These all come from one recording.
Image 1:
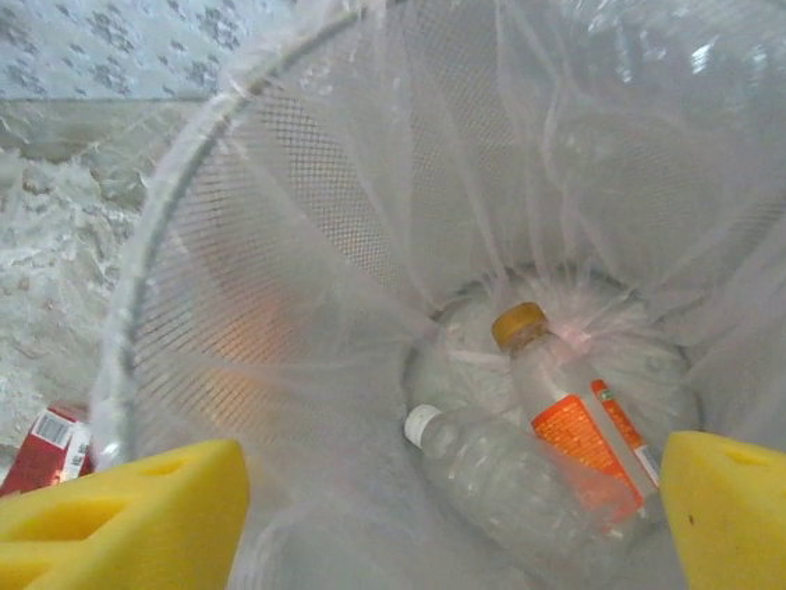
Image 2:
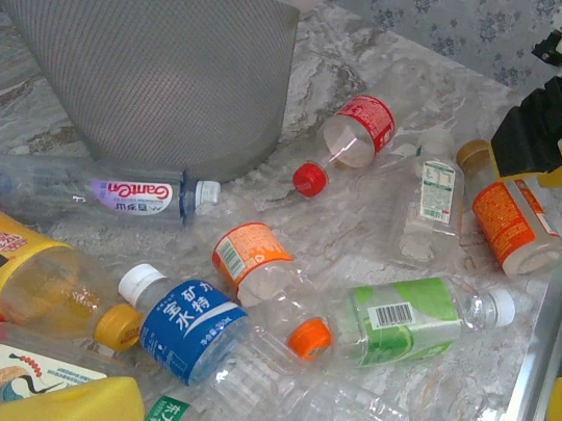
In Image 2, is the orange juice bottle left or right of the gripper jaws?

left

